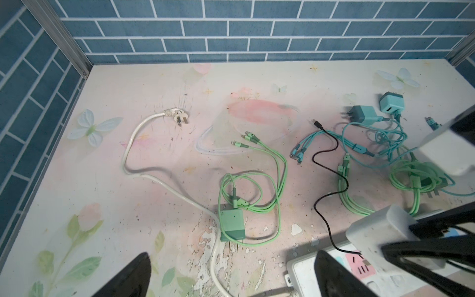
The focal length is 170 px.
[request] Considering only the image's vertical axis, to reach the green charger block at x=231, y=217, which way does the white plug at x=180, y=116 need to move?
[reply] Down
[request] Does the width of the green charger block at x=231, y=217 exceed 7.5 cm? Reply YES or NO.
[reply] NO
